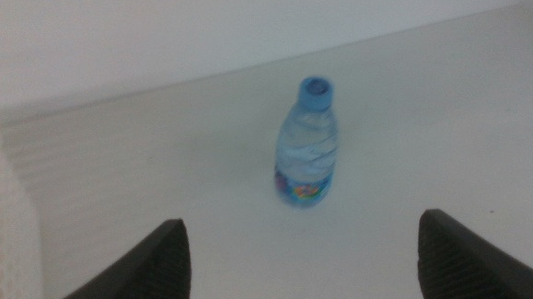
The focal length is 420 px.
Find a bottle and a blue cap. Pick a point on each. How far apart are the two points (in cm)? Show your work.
Bottle: at (307, 136), depth ~ 38.9 cm
Blue cap: at (316, 92), depth ~ 36.8 cm
Offset in the image plane ~ 4.0 cm
Depth offset = 38.9 - 36.8 = 2.1 cm
Distance = sqrt(offset in the image plane**2 + depth offset**2) = sqrt(4.0**2 + 2.1**2) = 4.5 cm
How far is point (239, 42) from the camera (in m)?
0.574
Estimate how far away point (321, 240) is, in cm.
44.9
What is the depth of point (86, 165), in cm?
50.1
